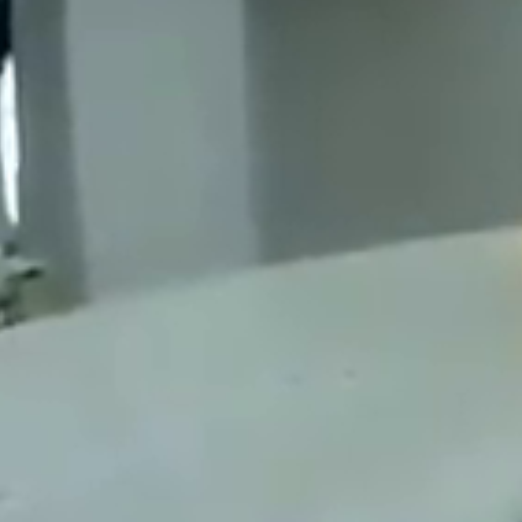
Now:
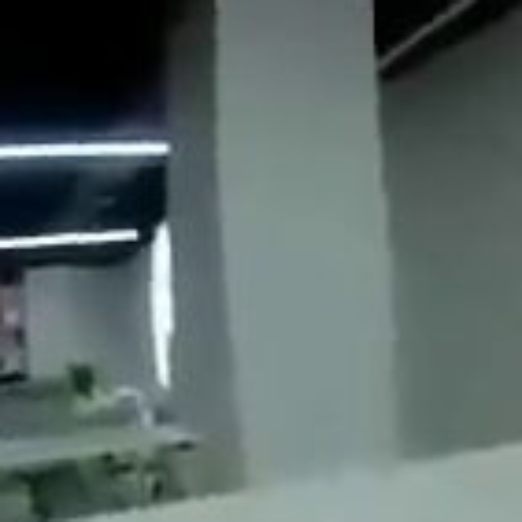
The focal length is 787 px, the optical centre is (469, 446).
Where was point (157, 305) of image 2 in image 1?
[4, 141]
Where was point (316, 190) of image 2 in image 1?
[173, 1]
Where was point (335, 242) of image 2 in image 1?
[192, 55]
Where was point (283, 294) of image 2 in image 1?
[136, 111]
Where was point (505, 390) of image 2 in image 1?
[370, 207]
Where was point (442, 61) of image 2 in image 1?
out of view
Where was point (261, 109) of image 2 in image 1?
out of view
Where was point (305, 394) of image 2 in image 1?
[160, 216]
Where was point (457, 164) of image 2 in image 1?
out of view
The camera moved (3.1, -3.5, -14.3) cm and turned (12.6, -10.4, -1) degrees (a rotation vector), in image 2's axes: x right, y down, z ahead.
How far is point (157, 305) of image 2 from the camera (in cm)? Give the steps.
In image 1: (4, 141)
Lens distortion: too large to triangulate
Depth ≈ 471.3 cm
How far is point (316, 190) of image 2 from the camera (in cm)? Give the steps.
In image 1: (173, 1)
Lens distortion: too large to triangulate
Depth ≈ 290.2 cm
